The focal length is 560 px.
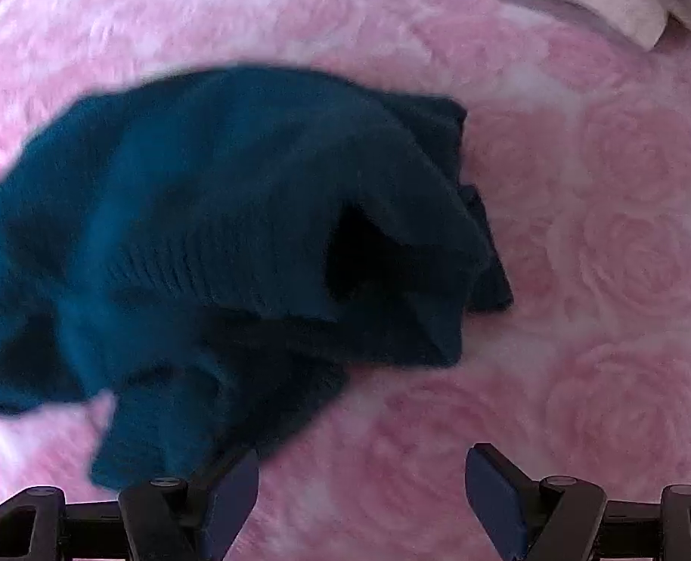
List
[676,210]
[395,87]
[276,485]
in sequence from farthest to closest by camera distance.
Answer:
[395,87]
[676,210]
[276,485]

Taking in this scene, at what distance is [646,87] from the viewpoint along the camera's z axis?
488mm

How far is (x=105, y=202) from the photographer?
14.54 inches

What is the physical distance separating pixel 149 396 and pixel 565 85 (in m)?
0.452

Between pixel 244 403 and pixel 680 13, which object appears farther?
pixel 680 13

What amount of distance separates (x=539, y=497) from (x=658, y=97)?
1.734 ft

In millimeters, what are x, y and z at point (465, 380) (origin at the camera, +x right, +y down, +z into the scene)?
(73, 60, 335)

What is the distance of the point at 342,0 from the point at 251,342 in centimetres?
45.6

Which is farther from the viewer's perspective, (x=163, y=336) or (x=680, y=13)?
(x=680, y=13)

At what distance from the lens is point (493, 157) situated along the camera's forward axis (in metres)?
0.442

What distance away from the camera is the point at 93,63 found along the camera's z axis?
0.584 metres

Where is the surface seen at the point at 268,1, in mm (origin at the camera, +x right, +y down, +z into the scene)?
(-94, -338, 620)

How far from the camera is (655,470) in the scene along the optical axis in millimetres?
288

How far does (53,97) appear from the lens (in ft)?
1.805

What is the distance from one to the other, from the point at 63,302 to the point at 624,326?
37.6 centimetres

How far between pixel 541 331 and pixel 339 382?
0.441ft

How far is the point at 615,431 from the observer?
30.6 centimetres

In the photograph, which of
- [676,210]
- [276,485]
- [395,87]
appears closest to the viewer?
[276,485]

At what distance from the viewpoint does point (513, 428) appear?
31.5 cm

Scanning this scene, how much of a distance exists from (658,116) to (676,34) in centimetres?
18.5

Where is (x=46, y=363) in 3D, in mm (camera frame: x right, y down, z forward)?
(-198, 51, 334)

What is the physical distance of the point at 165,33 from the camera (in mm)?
605

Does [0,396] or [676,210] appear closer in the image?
[0,396]
